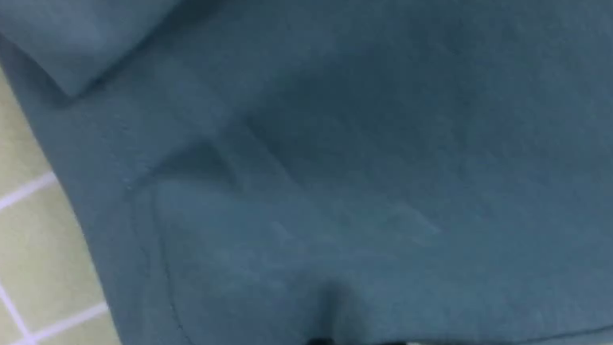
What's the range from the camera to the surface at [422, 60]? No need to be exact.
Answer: about 17 centimetres
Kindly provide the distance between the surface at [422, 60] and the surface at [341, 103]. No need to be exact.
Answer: about 2 centimetres
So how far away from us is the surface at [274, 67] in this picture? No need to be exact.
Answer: about 17 centimetres
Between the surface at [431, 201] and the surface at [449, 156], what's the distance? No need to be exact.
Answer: about 1 centimetre
